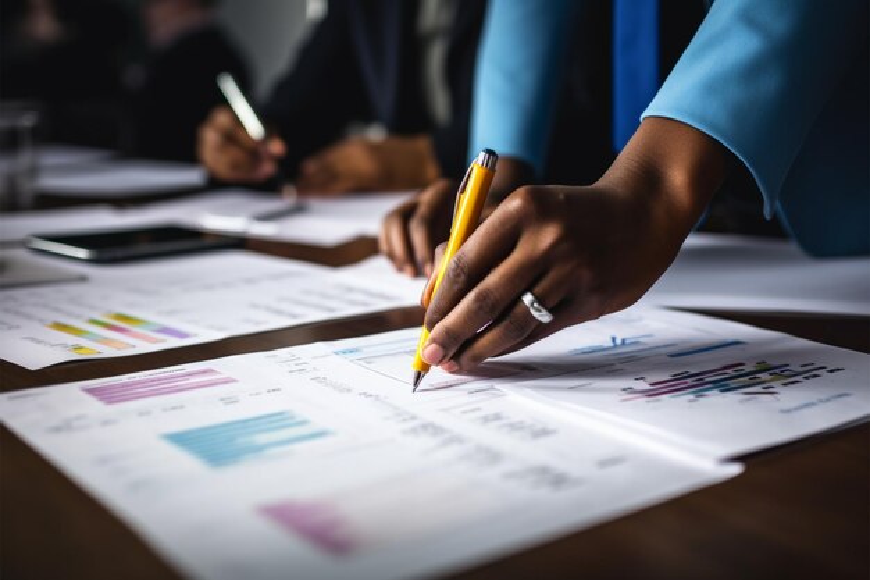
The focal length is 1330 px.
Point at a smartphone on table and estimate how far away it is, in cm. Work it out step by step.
Location: (131, 244)
Edge pixels: (28, 246), (242, 241)
Span in the image = sqrt((242 - 28)^2 + (246 - 241)^2) = 214 px
True span ≈ 16.8 cm
Distance from the camera = focal length * true span / span in the image = 1330 * 16.8 / 214 = 104.4 cm
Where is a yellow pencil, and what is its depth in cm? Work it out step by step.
Location: (459, 232)
Edge pixels: (412, 391), (487, 149)
Span in the image = sqrt((487 - 412)^2 + (391 - 149)^2) = 253 px
True span ≈ 12.9 cm
Distance from the camera = focal length * true span / span in the image = 1330 * 12.9 / 253 = 67.8 cm
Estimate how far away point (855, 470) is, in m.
0.564
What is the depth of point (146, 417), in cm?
60.8
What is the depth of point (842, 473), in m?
0.562
